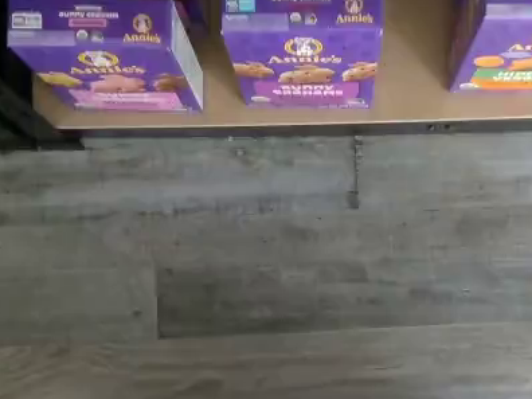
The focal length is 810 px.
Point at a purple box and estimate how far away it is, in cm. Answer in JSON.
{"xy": [302, 42], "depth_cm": 71.4}
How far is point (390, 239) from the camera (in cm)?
95.2
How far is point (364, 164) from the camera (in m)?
0.960
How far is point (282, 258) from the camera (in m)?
0.948
